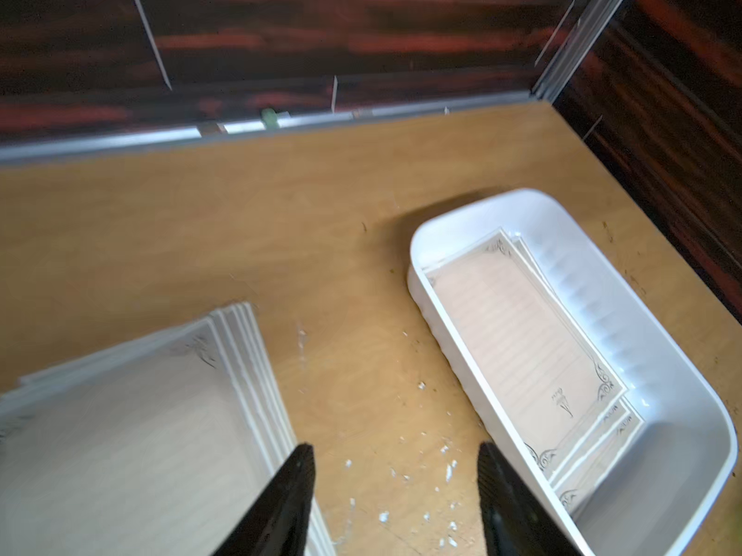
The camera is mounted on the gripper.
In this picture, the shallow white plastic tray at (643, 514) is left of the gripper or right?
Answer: That's right.
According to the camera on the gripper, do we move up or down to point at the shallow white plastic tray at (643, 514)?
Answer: Move the hand down.
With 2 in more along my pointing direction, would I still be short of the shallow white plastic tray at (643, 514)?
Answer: Yes.
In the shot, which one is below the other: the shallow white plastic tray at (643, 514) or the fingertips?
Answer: The shallow white plastic tray at (643, 514) appears below the fingertips in the shot.
